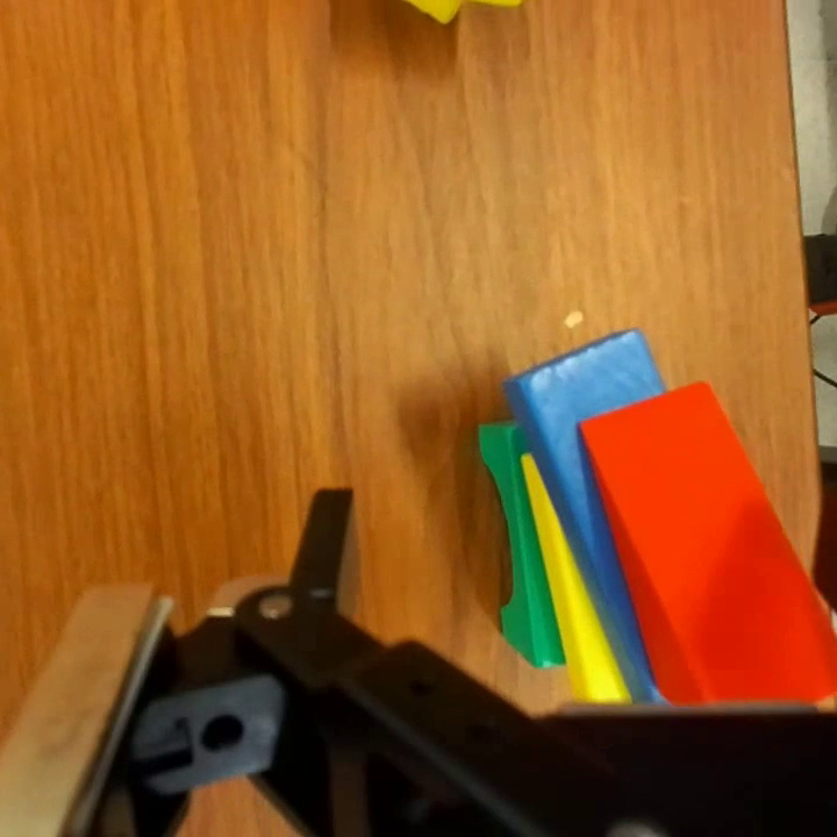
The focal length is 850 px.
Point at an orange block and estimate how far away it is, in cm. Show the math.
Pixel: (732, 614)
Opposite edges: (628, 585), (782, 532)
Span in the image = √((782 − 628)² + (585 − 532)²) = 163 px
True span ≈ 3.2 cm
Depth = focal length × true span ÷ span in the image = 850 × 3.2 ÷ 163 = 16.7 cm
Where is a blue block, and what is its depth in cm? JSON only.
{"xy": [599, 379], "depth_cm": 18.4}
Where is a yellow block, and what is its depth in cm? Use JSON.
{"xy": [578, 620], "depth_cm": 19.8}
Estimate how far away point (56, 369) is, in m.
0.22
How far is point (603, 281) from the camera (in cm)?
24.6
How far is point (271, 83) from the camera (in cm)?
22.8
